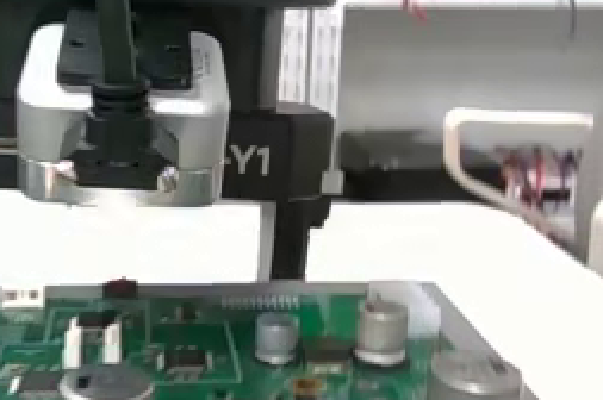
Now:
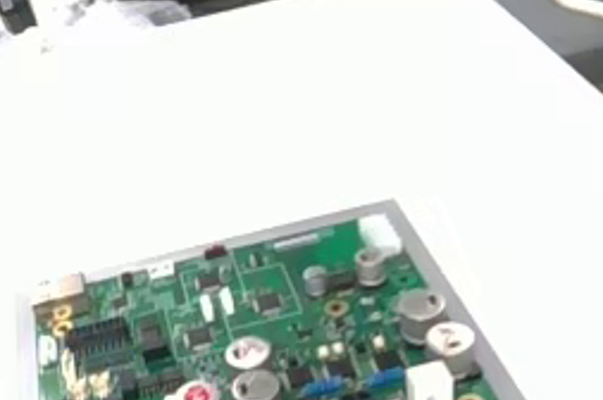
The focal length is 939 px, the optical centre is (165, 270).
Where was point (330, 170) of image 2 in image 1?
hidden
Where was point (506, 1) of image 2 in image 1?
hidden
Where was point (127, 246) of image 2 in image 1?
out of view
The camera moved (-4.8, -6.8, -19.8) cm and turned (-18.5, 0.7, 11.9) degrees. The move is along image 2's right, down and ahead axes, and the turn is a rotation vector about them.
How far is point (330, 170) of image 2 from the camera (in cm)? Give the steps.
Same point in image 1: hidden, so can't triangulate
Depth by eye ~ 76.0 cm
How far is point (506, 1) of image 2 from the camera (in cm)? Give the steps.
Same point in image 1: hidden, so can't triangulate
Depth by eye ~ 138.3 cm
